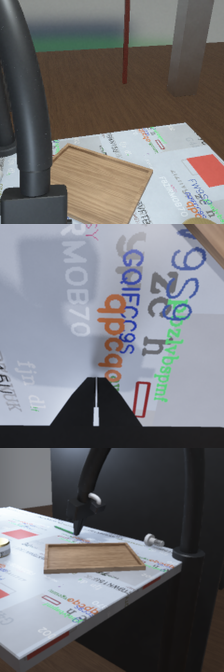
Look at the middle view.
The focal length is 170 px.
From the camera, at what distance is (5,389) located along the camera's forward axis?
0.15 m

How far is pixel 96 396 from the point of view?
15.2 cm

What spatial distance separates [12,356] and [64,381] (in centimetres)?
4.9

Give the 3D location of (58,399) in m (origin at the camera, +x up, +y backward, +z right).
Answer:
(-0.062, -0.157, -0.052)

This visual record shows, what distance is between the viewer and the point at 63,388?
0.15m

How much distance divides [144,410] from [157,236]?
0.14m

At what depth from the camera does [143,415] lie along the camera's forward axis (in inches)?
6.36

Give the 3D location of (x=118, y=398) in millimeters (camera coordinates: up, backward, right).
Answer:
(-35, -94, 3)

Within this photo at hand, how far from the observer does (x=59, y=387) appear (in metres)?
0.15

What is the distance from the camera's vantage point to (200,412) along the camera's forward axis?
15.5cm

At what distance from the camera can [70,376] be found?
14.2 centimetres

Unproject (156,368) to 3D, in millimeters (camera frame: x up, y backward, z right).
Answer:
(-25, -134, 34)

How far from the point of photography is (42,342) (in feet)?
0.42

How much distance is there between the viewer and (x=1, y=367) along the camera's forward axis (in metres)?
0.14

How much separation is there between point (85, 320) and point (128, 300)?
32 mm
